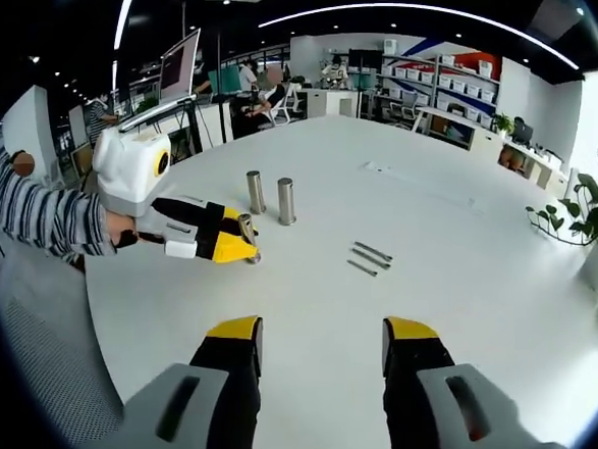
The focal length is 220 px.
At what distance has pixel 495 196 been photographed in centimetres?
38.7

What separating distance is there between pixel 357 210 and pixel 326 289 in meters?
0.155

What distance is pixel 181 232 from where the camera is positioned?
18.3cm

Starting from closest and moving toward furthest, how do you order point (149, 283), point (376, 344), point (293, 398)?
point (293, 398)
point (376, 344)
point (149, 283)

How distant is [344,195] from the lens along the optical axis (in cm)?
36.7

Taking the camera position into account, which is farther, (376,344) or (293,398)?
(376,344)

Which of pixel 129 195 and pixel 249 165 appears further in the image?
pixel 249 165

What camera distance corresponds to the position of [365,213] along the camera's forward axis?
0.324 meters

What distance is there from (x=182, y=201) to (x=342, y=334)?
21.3 cm

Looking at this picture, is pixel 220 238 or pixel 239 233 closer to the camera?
pixel 220 238

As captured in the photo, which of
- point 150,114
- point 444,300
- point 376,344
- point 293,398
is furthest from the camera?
point 150,114

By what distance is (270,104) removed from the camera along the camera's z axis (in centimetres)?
230.4

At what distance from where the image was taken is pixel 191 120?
0.733m

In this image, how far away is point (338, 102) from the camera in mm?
3270

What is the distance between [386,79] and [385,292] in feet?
18.755

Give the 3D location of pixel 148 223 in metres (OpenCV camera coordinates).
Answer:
(-0.140, 0.000, 0.165)

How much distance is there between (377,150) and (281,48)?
6.272 m

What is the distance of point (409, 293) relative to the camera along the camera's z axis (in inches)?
8.15

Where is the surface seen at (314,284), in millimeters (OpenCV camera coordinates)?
(16, 64, 225)

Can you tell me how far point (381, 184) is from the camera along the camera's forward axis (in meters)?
0.403

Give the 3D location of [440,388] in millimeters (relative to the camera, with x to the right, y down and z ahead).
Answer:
(44, 52, 42)

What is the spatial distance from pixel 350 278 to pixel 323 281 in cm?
3.1

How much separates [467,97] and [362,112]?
8.571ft
